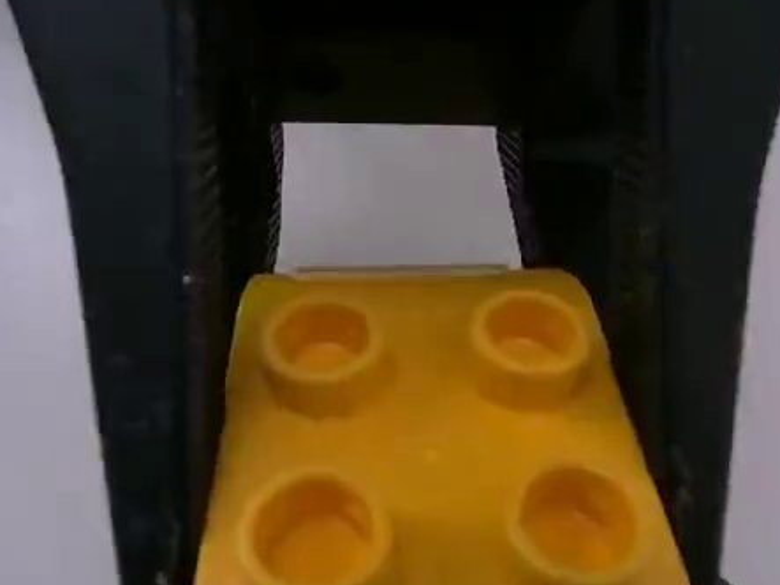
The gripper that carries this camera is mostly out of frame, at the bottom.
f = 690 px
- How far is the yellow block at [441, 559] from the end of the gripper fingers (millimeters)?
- 49 millimeters.
